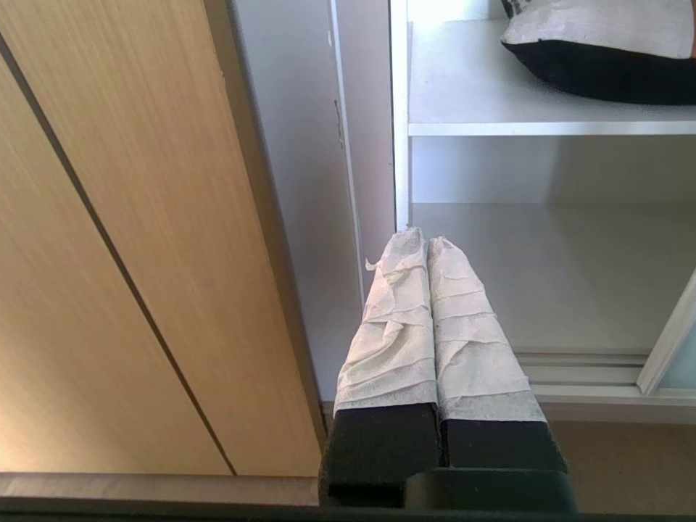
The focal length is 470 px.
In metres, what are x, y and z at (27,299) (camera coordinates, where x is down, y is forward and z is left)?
(0.045, 0.558, 0.363)

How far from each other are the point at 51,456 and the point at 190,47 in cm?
78.9

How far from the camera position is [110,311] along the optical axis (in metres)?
0.56

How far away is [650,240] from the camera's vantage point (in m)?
1.09

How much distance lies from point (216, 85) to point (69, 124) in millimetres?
136

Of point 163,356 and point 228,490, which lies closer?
point 163,356

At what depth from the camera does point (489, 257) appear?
1.09m

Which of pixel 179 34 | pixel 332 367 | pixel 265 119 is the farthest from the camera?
pixel 332 367

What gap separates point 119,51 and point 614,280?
40.16 inches

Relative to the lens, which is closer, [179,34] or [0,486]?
[179,34]

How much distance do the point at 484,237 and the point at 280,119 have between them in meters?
0.77

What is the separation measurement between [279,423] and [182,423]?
5.87 inches

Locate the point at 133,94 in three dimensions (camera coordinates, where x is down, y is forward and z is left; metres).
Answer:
(-0.129, 0.379, 0.166)

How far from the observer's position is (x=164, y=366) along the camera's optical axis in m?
0.62

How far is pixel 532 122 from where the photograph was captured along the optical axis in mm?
612

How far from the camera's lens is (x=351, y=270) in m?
0.64

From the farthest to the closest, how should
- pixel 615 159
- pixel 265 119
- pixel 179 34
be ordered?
pixel 615 159, pixel 265 119, pixel 179 34

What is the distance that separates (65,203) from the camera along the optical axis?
1.503 feet

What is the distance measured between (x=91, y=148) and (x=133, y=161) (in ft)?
0.11

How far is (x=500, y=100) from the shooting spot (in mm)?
669

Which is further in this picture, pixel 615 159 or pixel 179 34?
pixel 615 159

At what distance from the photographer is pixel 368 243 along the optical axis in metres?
0.62

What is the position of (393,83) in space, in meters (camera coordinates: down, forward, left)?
(-0.183, 0.489, -0.048)
